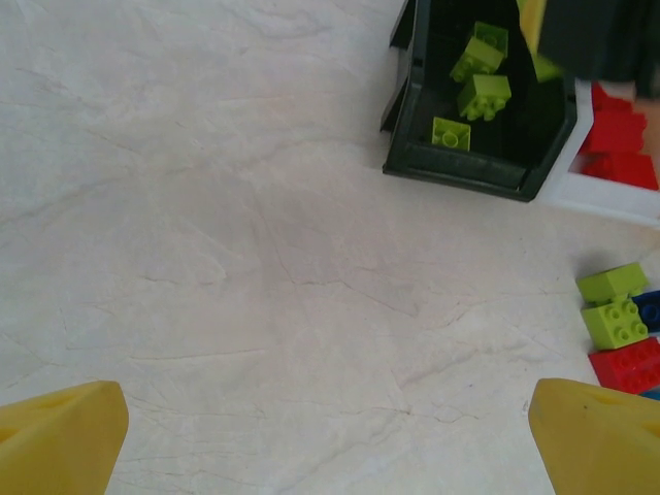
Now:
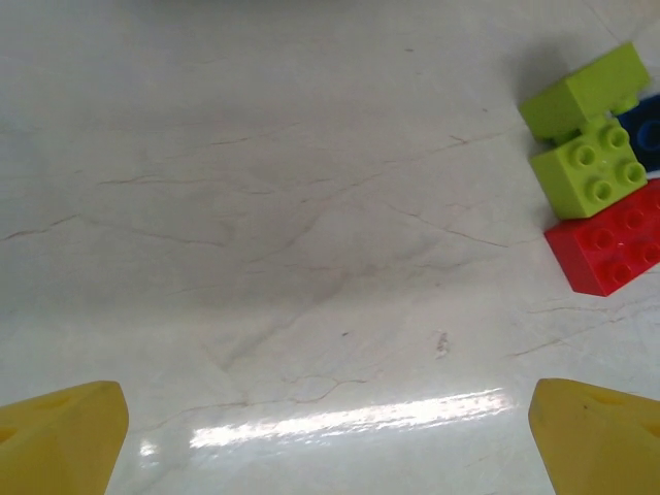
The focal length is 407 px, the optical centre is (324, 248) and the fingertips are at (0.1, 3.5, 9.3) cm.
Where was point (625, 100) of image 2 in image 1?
[635, 290]
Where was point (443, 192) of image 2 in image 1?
[532, 317]
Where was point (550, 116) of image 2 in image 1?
[595, 289]
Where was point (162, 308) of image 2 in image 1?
[374, 343]
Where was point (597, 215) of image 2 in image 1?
[621, 348]
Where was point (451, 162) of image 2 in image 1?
[537, 302]
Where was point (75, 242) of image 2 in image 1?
[337, 295]
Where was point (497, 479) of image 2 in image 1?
out of view
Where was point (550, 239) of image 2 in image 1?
[591, 359]
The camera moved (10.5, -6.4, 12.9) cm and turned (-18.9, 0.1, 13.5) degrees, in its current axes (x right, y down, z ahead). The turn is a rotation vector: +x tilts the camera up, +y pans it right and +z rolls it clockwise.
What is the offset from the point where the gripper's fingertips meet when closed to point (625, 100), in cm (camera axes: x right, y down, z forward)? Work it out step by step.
Same point in image 1: (635, 290)
Lens distortion: small
Corrected for the turn = (635, 290) rotated by (18.9, -0.1, -13.5) degrees = (635, 76)
Shift in y = 76 - 100 = -24 px
Pixels from centre = 76 - 248 = -172 px
Depth = (focal length * move down - pixels from centre * move ahead) / shift = (407 * (-6.4) - (-172) * 12.9) / (-24) = (-2604.8 - (-2218.8)) / (-24) = -386 / (-24) = 16.1 cm
Right of the camera ~ 12.1 cm
Down from the camera ~ -6.0 cm
From the fingertips = (right, down, depth) - fingertips = (12.1, -6.0, 16.1) - (0.1, 3.5, 9.3) = (12.0, -9.5, 6.8) cm
Between the fingers? no
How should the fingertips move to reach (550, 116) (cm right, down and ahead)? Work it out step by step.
Same point in image 1: (595, 289)
Lens distortion: too large to triangulate
Estimated depth ~ 16.9 cm
Right of the camera ~ 9.5 cm
Down from the camera ~ -5.6 cm
From the fingertips = (right, down, depth) - fingertips = (9.5, -5.6, 16.9) - (0.1, 3.5, 9.3) = (9.4, -9.1, 7.6) cm
Between the fingers? no
